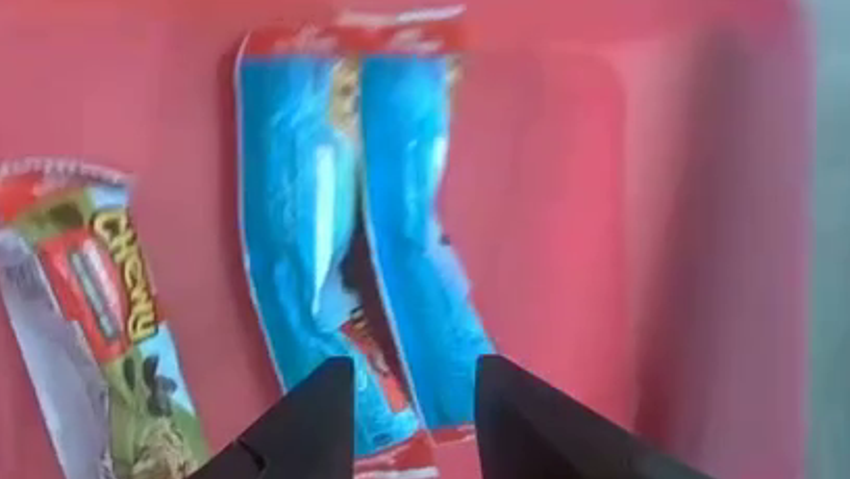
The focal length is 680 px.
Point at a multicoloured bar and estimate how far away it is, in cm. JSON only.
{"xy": [92, 357], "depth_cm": 15.8}
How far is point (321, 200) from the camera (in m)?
0.186
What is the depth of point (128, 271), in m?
0.166
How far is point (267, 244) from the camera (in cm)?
18.7
